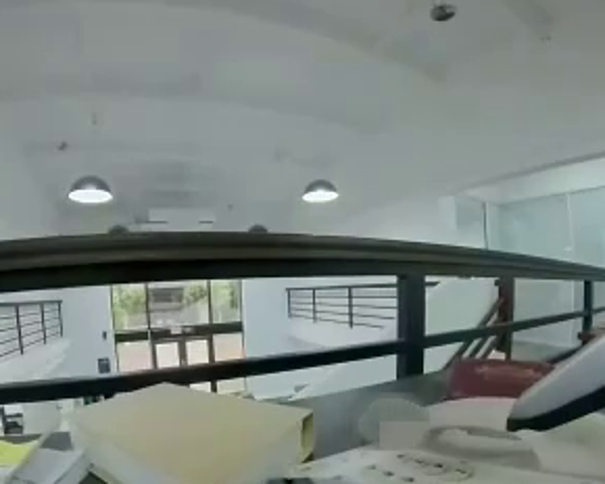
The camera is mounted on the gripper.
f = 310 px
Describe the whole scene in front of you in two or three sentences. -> I see a bright, white-walled interior viewed over a dark railing, with dome-shaped lamps hanging from the ceiling and tall glass doors in the background. In front of the railing are a pale yellowish, box-like object, a dark red item and a rounded white object, with a white and black shape at the right edge.
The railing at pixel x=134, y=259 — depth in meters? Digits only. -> 0.46
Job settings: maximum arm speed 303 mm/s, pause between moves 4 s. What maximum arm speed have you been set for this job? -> My maximum arm speed is set to 303 mm/s.
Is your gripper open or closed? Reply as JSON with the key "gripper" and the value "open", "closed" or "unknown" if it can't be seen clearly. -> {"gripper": "unknown"}
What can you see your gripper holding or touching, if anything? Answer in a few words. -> Nothing that can be seen.
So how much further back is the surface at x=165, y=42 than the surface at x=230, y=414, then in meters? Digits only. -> 2.90
